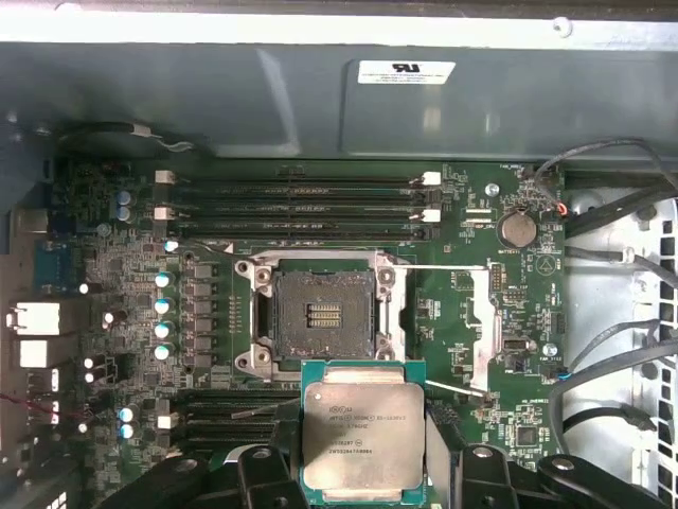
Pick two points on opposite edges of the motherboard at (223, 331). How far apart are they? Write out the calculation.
True size ≈ 30.3 cm
Endpoints: (17, 333), (564, 328)
Size in pixels = √((564 - 17)² + (333 - 328)²) = 547 px
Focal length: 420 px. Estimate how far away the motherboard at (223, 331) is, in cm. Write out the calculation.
Depth = focal length × true size / size in pixels = 420 × 30.3 / 547 = 23.3 cm
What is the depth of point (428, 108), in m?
0.171
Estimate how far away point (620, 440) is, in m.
0.264
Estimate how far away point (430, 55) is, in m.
0.126
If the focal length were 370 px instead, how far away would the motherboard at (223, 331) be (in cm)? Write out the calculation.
Depth = focal length × true size / size in pixels = 370 × 30.3 / 547 = 20.5 cm
